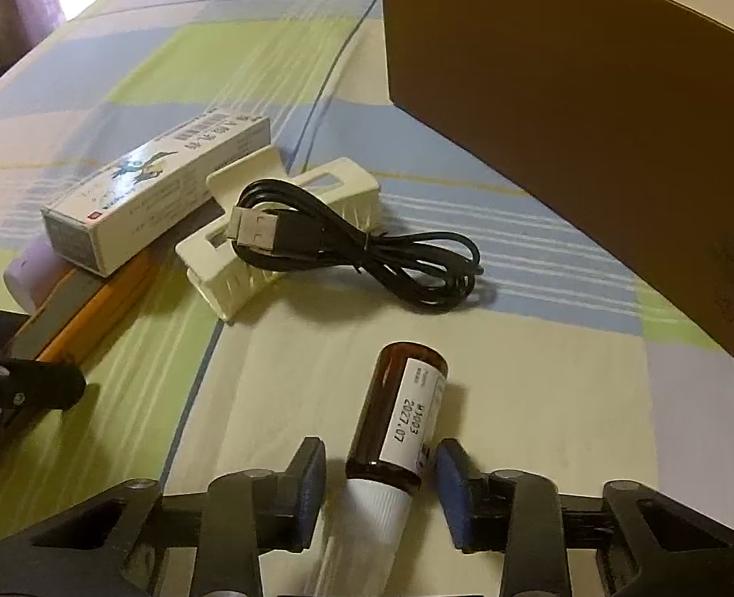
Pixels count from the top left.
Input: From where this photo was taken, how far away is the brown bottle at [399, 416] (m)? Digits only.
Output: 0.138
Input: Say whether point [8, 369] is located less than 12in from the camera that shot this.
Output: yes
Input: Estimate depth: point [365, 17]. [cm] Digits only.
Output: 40.7
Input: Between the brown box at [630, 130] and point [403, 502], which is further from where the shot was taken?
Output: brown box at [630, 130]
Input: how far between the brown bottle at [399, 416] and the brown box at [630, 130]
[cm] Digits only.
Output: 13.4
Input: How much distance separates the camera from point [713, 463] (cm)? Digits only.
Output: 15.4
